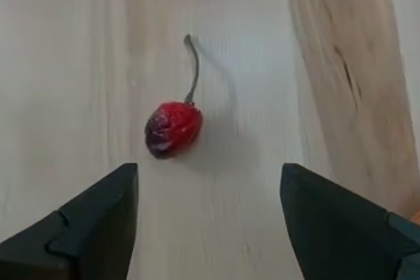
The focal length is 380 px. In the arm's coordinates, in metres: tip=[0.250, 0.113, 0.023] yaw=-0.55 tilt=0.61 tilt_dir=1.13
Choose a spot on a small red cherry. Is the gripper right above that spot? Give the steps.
Small red cherry: at (174, 129)
Where the gripper would land: (216, 191)
Gap right in the image ≈ -0.015 m
Gap up in the image ≈ 0.020 m
Image right, in the arm's axes = (cos(yaw), sin(yaw)) = (cos(-0.55), sin(-0.55)) = (0.853, -0.523)
Image up, in the arm's axes = (-sin(yaw), cos(yaw)) = (0.523, 0.853)
Move = gap right · image right + gap up · image up = -0.015 · (0.853, -0.523) + 0.020 · (0.523, 0.853) = (-0.002, 0.025) m
New position = tip + move = (0.250, 0.113) + (-0.002, 0.025) = (0.248, 0.138) m
Length of the move = √((-0.002)² + 0.025²) = 0.025 m
Lined up (within 0.02 m)? 0.025 ≥ 0.02, so no
